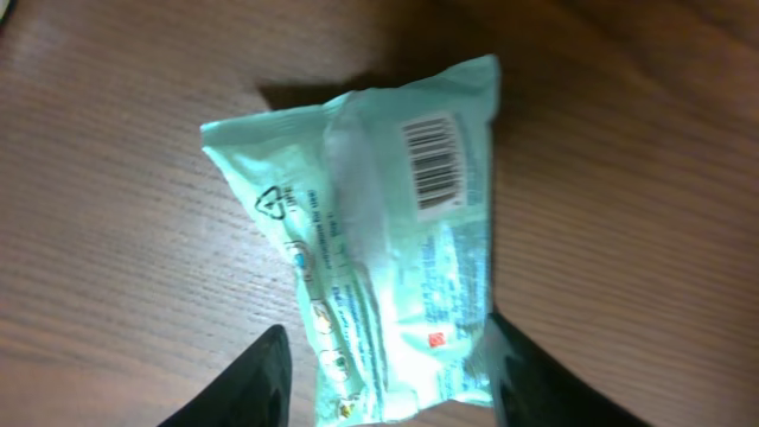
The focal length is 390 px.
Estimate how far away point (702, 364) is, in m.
0.164
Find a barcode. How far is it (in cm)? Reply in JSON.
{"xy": [431, 134], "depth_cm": 10.1}
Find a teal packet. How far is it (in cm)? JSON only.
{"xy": [357, 172], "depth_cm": 9.8}
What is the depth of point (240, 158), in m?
0.097
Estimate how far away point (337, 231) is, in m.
0.101
